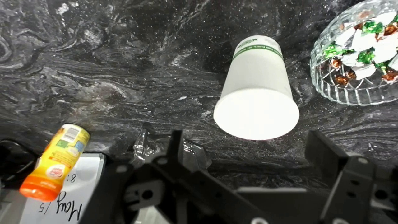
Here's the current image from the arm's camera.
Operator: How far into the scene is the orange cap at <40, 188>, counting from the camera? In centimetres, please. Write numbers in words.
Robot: Forty-nine centimetres
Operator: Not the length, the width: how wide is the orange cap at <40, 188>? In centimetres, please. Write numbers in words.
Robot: Five centimetres
